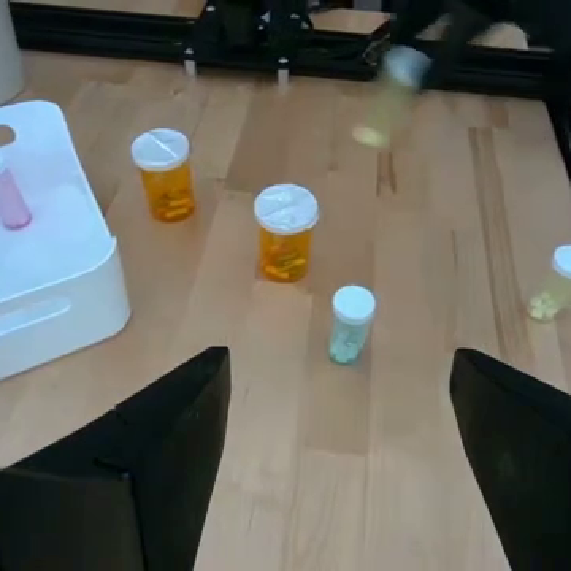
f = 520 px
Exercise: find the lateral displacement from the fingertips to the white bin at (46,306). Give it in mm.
161 millimetres to the left.
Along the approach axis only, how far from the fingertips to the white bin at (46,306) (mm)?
Approx. 193 millimetres.
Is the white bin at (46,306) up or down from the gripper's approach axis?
Down.
